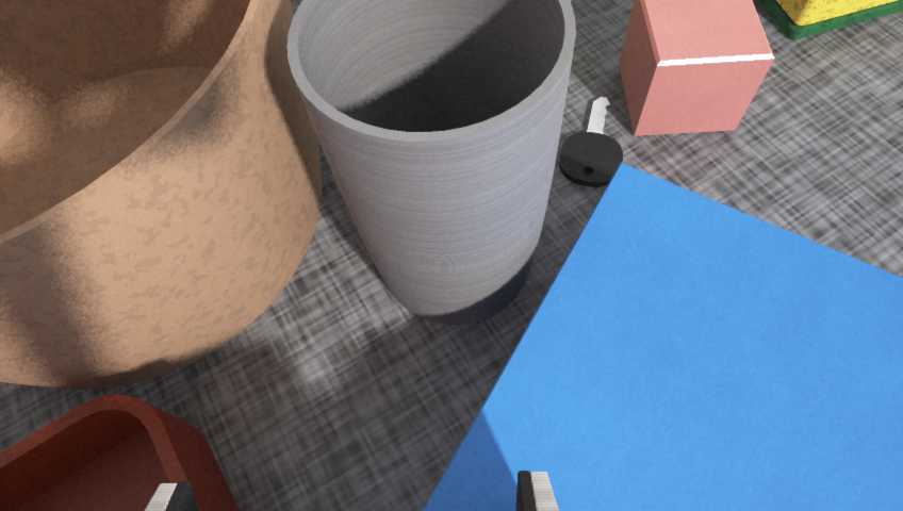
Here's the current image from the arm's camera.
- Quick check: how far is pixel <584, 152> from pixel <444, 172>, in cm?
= 12
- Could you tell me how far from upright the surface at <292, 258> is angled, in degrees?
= 12
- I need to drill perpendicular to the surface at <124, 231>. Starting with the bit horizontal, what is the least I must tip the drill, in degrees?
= 2
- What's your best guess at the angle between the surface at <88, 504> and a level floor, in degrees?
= 0
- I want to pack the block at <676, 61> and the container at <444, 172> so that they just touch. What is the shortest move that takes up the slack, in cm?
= 5
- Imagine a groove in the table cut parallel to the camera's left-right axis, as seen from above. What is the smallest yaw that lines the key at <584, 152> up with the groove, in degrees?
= 74
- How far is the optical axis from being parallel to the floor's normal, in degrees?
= 28
